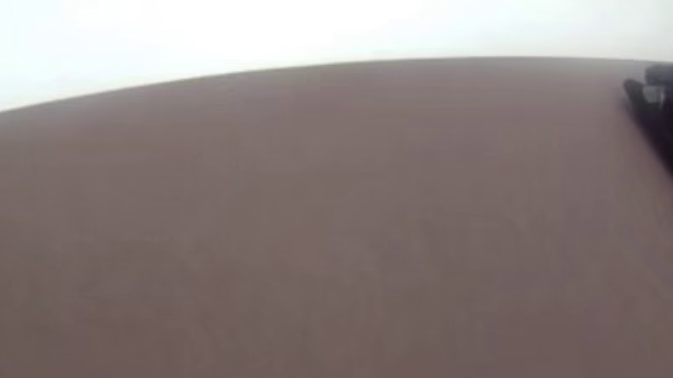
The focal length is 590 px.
[INFO] farther object (the spot at <251, 97> | the spot at <379, 0>): the spot at <379, 0>
[INFO] the spot at <392, 50> depth from viewpoint: 66.9 centimeters
[INFO] range to the spot at <92, 14>: 46.2 centimeters
[INFO] lens-to-spot at <551, 174> distance: 44.9 centimeters
